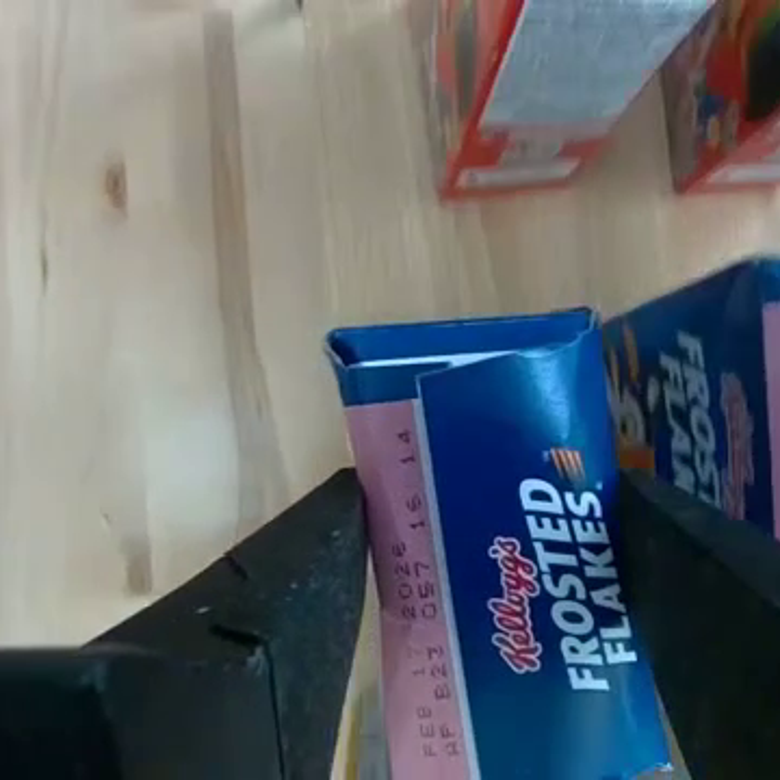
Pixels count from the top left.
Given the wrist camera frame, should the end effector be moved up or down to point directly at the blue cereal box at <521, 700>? down
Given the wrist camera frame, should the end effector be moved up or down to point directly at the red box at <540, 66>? up
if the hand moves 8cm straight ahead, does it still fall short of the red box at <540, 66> No.
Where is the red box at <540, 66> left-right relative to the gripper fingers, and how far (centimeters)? 0.9 to the right
